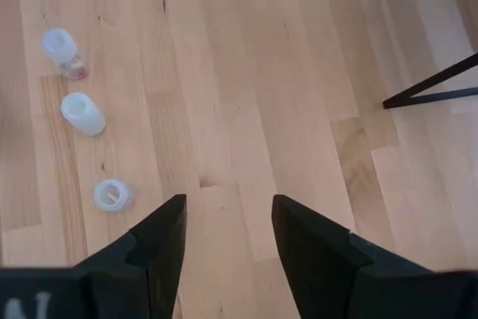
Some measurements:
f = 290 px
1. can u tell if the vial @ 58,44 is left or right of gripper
left
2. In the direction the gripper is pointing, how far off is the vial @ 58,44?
0.233 m
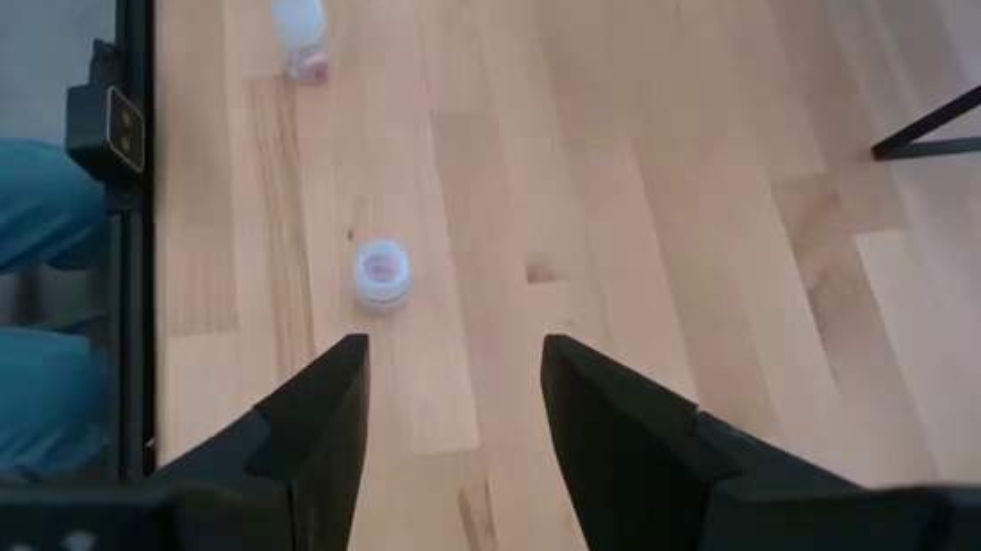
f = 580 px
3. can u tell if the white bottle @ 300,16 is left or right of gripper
left
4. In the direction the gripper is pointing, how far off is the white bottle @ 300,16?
0.294 m
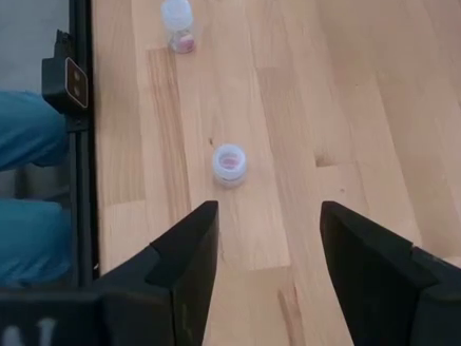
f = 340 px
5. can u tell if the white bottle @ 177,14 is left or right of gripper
left
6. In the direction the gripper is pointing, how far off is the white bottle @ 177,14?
0.293 m
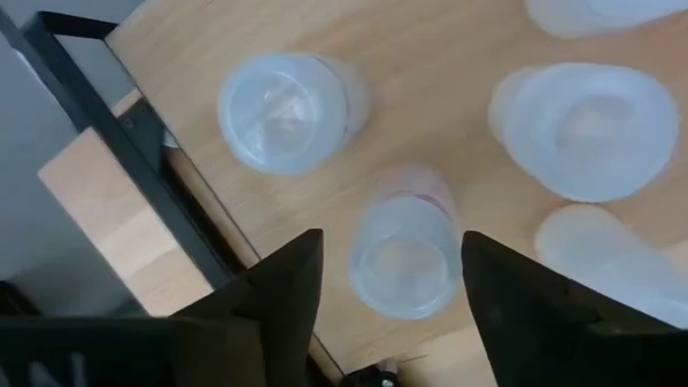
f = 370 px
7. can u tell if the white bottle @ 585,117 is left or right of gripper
right
